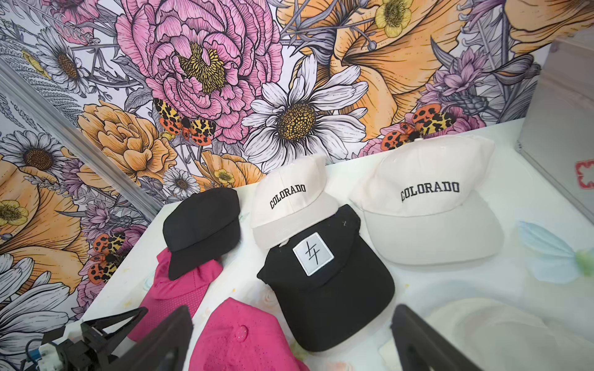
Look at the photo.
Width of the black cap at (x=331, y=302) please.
roughly 16.7 centimetres

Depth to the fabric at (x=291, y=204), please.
The depth is 42.6 centimetres.

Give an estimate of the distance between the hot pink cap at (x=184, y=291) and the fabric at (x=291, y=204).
roughly 26.9 centimetres

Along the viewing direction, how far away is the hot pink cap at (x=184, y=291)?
About 41.4 centimetres.

